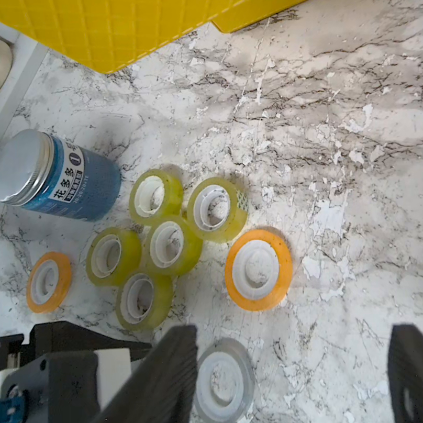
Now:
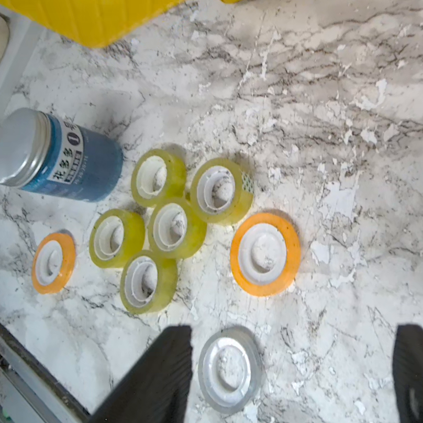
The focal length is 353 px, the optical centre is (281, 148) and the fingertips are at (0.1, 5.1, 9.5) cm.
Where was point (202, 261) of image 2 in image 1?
[197, 278]
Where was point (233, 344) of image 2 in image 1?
[227, 358]
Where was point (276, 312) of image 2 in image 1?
[269, 326]
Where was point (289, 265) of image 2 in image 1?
[281, 280]
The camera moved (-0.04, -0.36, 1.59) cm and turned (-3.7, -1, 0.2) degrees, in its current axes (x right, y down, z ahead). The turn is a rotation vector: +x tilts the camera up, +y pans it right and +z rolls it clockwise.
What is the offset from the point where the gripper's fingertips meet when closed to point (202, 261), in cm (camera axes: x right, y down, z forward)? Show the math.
Match in image 1: (197, 278)
Lens distortion: small
With the camera's turn undone = (197, 278) rotated by (3.7, 1, -0.2) degrees = (206, 252)
Disparity in y = 252 - 261 = -9 px, too small to triangulate
Depth ≈ 28.1 cm
Right of the camera ≈ -6.3 cm
Down from the camera ≈ 8.4 cm
From the fingertips = (right, down, depth) - fingertips = (-6.3, 8.4, 28.1) - (0.1, 5.1, 9.5) = (-6.4, 3.3, 18.6) cm
Between the fingers? no
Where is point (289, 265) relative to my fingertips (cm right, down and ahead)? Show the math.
Match in image 1: (281, 280)
Lens distortion: small, but non-square pixels can throw off triangulation
Depth ≈ 24.1 cm
Right of the camera ≈ 0.5 cm
Down from the camera ≈ 7.4 cm
From the fingertips = (right, down, depth) - fingertips = (0.5, 7.4, 24.1) - (0.1, 5.1, 9.5) = (0.4, 2.3, 14.6) cm
Between the fingers? no
